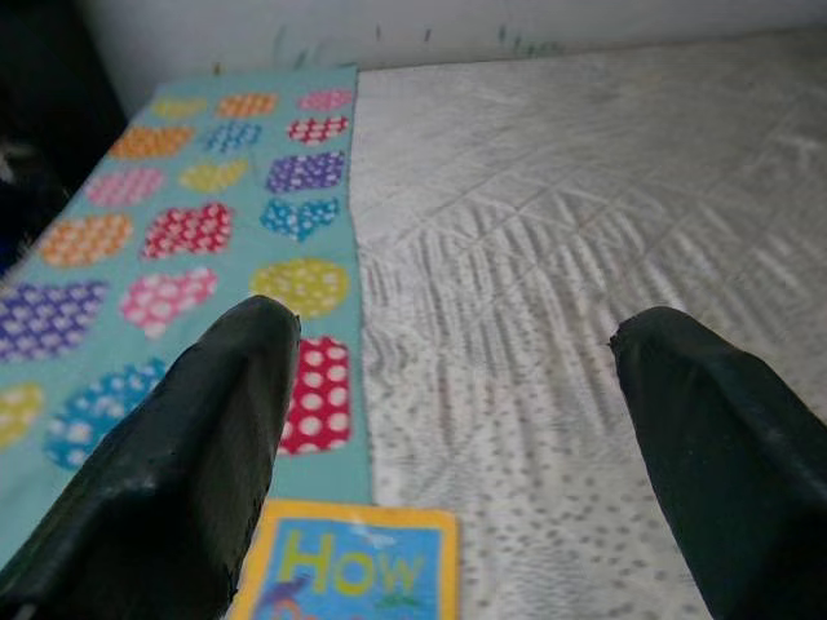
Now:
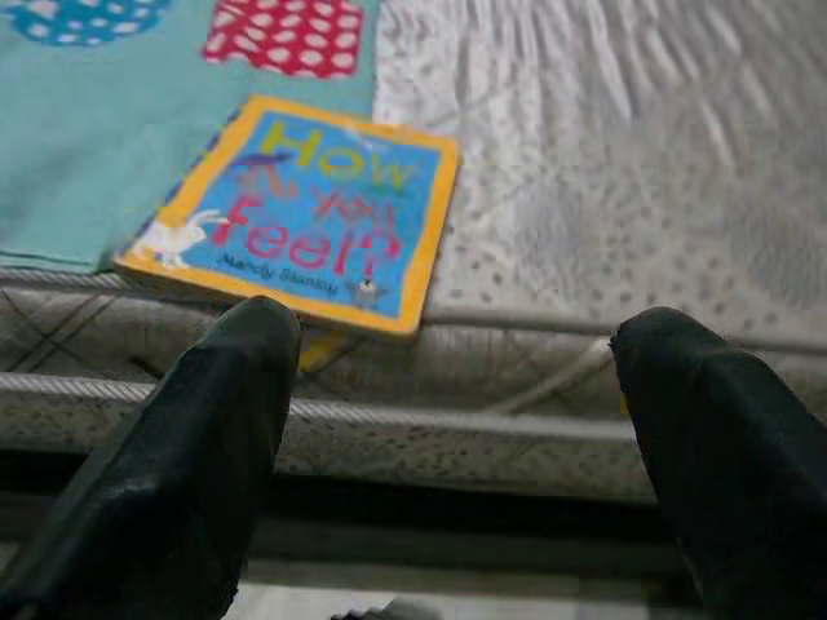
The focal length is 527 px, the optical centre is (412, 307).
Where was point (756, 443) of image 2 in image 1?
on the gripper
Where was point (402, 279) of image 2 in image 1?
out of view
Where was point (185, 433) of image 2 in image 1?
on the gripper
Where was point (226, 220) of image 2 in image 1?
out of view
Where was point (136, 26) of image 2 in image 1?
hidden
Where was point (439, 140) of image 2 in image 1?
[437, 515]
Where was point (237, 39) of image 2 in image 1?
hidden
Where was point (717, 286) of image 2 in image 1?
out of view
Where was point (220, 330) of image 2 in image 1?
on the gripper
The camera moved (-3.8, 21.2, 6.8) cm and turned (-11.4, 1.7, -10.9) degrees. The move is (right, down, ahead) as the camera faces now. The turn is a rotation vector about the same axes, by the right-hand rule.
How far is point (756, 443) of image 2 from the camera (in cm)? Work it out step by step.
Match in image 1: it moves with the camera, so can't triangulate
Depth ≈ 6.2 cm
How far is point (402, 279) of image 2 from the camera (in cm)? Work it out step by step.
Match in image 1: out of view, so can't triangulate
Depth ≈ 31.2 cm
